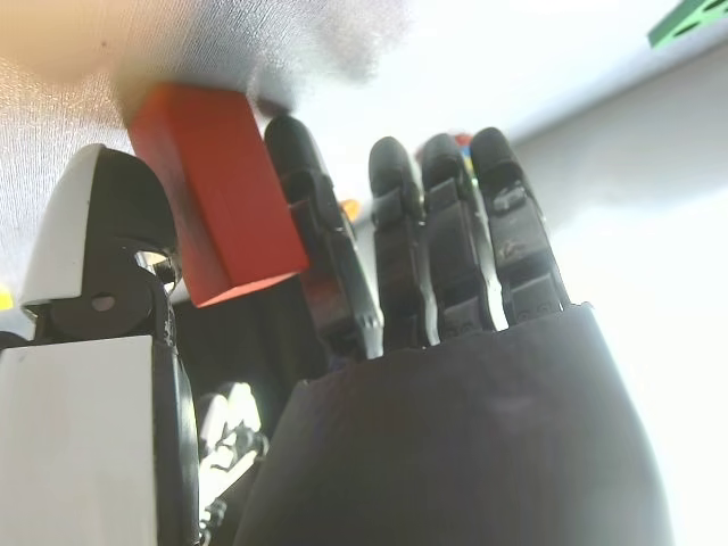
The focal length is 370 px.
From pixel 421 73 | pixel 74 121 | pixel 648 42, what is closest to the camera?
pixel 74 121

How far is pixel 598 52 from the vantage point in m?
0.194

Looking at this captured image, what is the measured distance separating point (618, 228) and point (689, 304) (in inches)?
3.47

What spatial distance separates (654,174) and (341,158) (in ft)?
0.857

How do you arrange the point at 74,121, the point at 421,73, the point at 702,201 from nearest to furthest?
the point at 74,121
the point at 421,73
the point at 702,201

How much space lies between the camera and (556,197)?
35.0cm

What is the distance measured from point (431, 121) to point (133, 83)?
150 millimetres

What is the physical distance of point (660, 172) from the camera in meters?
0.302

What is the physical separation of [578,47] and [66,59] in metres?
0.199

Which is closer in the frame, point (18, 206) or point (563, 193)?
point (18, 206)

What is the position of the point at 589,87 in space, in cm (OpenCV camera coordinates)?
(13.6, -13.9, 25.3)

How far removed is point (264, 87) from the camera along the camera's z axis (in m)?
0.119

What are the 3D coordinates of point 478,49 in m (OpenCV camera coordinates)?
(0.034, -0.094, 0.145)

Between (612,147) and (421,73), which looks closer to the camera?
(421,73)

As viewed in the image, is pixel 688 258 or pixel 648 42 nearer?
pixel 648 42

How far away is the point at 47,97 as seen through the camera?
8.8 cm

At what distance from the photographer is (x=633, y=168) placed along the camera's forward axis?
312mm

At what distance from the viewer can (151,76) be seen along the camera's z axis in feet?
0.313

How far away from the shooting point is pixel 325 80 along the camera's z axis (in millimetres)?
128

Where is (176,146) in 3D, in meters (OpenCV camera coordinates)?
(-0.056, -0.038, 0.099)

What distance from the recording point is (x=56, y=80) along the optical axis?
0.084 m

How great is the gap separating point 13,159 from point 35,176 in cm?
1.4

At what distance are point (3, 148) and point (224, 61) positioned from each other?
6.5 centimetres
